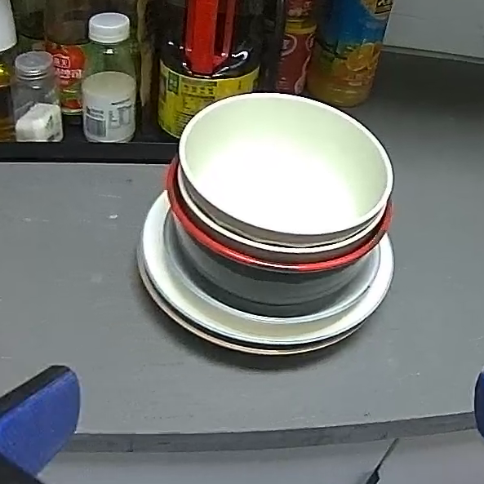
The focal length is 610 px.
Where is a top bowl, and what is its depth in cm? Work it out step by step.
Position in the image: (283, 170)
Endpoints: (181, 169), (392, 169)
Size in the image = 392 − 181 = 211 px
Real size ≈ 15.2 cm
Distance from the camera = focal length × real size ÷ size in the image = 610 × 15.2 ÷ 211 = 43.9 cm
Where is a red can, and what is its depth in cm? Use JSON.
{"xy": [301, 51], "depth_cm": 70.6}
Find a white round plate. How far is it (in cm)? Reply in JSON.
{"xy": [156, 258], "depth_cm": 46.2}
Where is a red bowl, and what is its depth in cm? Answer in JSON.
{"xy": [184, 217], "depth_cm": 41.0}
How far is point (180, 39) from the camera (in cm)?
55.0
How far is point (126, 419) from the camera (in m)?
0.40
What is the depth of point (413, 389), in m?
0.45
